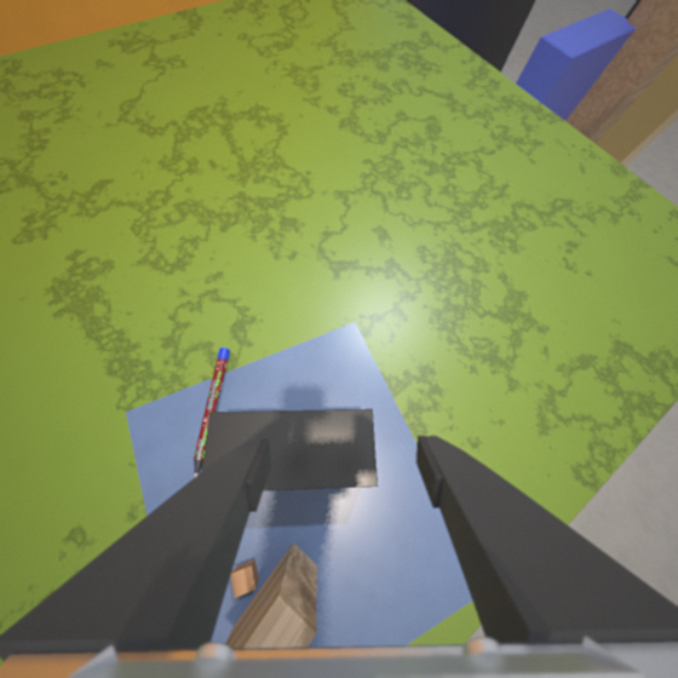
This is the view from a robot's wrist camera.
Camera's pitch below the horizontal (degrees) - 69°
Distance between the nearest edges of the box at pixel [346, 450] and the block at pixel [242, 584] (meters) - 0.06 m
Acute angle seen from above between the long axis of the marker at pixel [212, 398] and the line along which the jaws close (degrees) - 84°
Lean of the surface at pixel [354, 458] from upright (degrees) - 90°
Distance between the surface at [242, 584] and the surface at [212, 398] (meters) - 0.16 m
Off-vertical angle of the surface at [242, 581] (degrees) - 90°
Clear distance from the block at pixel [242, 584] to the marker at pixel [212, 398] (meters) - 0.08 m
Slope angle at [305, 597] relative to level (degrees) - 90°
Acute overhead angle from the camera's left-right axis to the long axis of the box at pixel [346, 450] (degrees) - 2°
